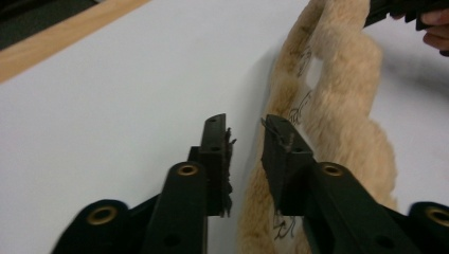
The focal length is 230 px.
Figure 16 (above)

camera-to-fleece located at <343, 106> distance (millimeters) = 103
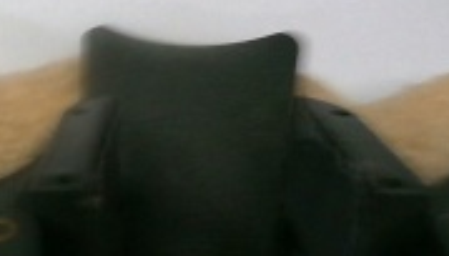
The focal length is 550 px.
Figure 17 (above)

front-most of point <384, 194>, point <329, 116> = point <384, 194>
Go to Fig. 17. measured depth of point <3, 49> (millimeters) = 163
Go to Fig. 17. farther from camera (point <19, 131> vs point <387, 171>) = point <19, 131>
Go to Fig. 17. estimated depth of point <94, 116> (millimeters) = 94
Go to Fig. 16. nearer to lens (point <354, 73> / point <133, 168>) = point <354, 73>
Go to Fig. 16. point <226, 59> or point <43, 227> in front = point <43, 227>
